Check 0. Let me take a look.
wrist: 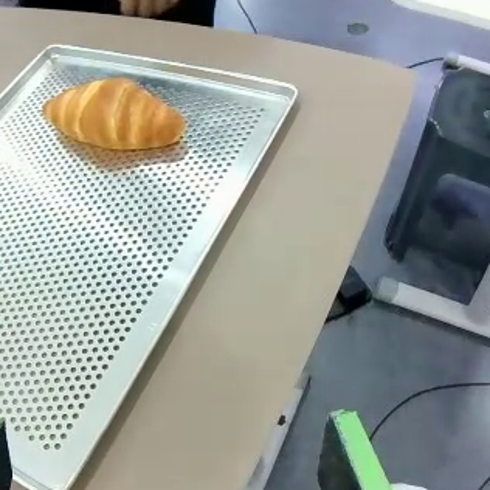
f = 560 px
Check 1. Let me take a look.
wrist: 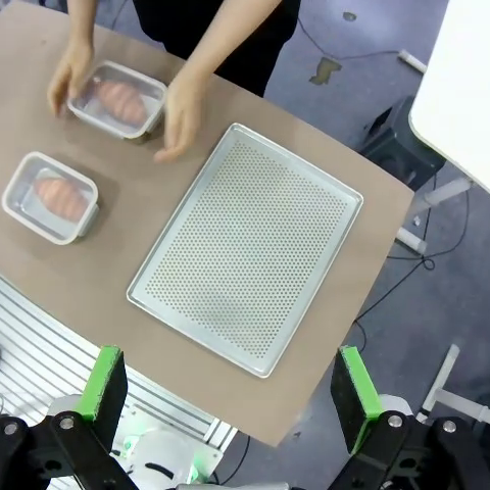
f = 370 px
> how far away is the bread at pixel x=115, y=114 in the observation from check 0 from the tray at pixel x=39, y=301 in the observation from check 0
It comes to 17.6 centimetres.
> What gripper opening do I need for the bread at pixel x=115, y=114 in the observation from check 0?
I'd estimate 6.7 centimetres.
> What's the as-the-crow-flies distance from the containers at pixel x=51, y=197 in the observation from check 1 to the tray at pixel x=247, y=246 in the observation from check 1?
Estimated: 39.1 centimetres.
